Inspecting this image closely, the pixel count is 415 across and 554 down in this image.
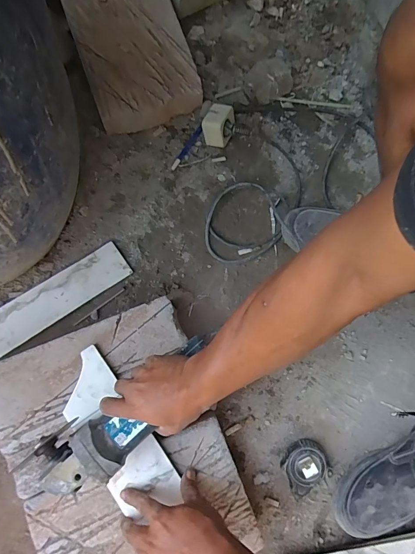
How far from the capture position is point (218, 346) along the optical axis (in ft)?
1.278

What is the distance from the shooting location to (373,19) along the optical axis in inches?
26.18

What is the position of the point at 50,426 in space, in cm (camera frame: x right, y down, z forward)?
(-23.0, 22.1, 51.8)

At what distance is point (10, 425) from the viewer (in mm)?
515

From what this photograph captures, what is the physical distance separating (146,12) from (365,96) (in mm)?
480

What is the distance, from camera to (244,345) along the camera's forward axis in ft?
1.168

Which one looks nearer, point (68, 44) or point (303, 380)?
point (303, 380)

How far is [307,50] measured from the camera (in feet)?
2.526

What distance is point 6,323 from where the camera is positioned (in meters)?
0.600

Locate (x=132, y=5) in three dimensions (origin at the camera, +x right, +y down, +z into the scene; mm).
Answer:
(-146, -536, 690)

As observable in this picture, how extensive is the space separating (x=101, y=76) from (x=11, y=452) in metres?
0.649

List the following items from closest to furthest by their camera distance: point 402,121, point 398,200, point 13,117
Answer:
point 398,200 < point 402,121 < point 13,117

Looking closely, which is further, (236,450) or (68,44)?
(68,44)

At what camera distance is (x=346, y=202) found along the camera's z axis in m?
0.684

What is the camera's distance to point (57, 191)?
491 millimetres

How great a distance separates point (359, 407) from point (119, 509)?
420 mm

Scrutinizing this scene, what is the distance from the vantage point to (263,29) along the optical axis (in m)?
0.773

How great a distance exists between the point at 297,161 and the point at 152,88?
1.053 ft

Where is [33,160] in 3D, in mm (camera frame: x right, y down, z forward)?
(-200, -134, 408)

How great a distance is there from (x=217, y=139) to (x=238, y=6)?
0.366 metres

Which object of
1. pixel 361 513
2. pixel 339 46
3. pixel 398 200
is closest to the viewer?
pixel 398 200

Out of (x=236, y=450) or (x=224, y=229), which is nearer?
(x=236, y=450)

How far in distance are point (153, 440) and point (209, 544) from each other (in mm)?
161
